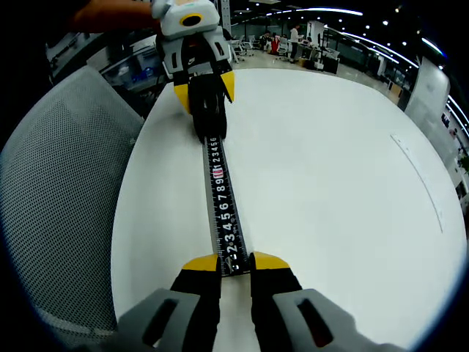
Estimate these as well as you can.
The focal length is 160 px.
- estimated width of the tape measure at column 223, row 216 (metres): 0.022
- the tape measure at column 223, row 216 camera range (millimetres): 135
